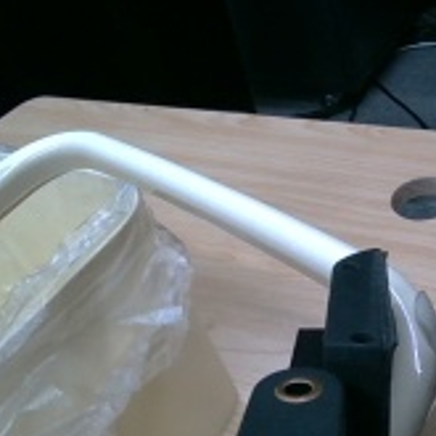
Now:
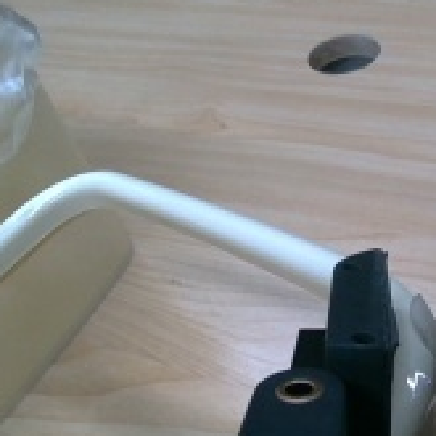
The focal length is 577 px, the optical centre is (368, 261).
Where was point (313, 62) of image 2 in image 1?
[395, 204]
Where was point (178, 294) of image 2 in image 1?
out of view
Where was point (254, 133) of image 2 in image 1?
hidden
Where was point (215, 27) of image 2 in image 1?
[302, 161]
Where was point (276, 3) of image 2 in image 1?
[358, 138]
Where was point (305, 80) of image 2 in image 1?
[389, 225]
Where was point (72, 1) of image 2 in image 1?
[171, 124]
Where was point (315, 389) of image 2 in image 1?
on the gripper
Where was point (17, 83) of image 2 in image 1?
[174, 307]
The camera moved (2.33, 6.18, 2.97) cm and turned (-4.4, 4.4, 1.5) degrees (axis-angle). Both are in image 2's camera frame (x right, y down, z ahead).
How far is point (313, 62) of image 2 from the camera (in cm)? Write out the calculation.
In image 1: (395, 204)
Lens distortion: small
With the camera's turn undone = (395, 204) rotated by (4.4, -4.4, -1.5) degrees = (349, 159)
Parallax in y = 159 - 62 = 97 px
Pixels from centre = 159 - 261 = -102 px
Depth = (focal length · move down - pixels from centre · move ahead) / parallax = (577 · 6.18 - (-102) · 2.97) / 97 = (3565.86 - (-302.94)) / 97 = 3868.8 / 97 = 39.9 cm
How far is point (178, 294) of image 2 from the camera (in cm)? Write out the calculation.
In image 1: out of view, so can't triangulate
Depth ≈ 27.5 cm
